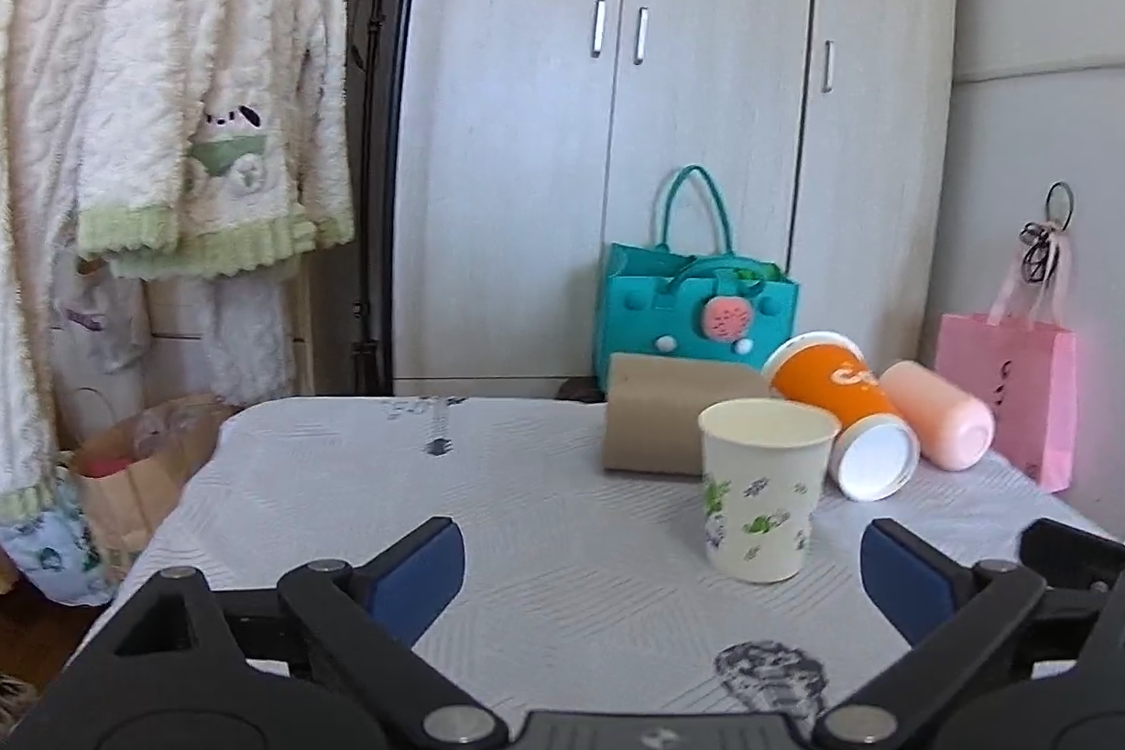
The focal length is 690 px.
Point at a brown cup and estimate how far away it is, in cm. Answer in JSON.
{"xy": [675, 416], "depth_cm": 41.6}
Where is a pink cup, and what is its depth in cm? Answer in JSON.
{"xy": [941, 411], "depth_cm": 48.4}
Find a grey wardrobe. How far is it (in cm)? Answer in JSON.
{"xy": [693, 31], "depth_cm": 104.7}
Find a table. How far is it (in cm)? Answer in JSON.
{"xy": [464, 498], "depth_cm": 38.3}
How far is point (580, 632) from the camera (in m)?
0.285
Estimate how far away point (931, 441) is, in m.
0.487
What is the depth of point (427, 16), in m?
0.921
